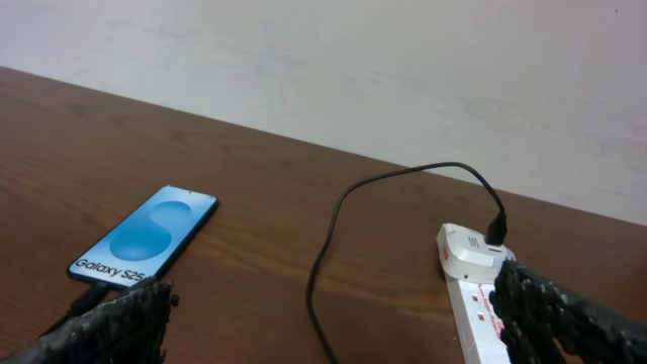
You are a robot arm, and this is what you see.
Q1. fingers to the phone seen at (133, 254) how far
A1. about 11.2 inches

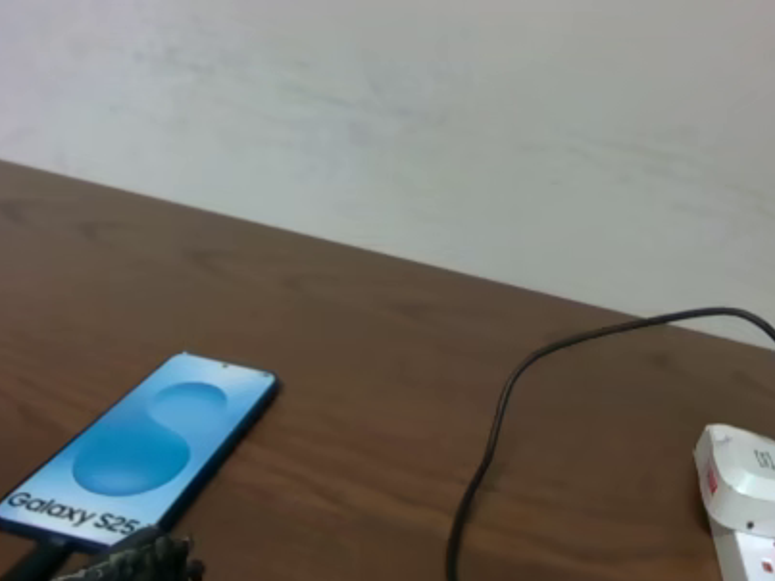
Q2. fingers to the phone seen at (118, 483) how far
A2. about 11.1 inches

